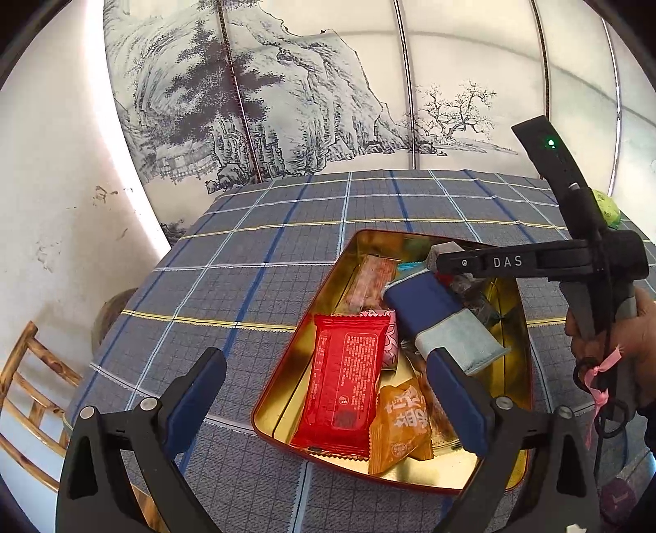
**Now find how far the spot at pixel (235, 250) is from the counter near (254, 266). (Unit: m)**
0.071 metres.

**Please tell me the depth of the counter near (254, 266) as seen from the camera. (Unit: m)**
0.350 metres.

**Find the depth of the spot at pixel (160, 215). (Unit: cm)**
84.0 centimetres.

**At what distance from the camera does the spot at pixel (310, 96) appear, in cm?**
58.4 centimetres.

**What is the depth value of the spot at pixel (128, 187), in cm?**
74.4 centimetres.

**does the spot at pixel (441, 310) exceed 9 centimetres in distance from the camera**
Yes.

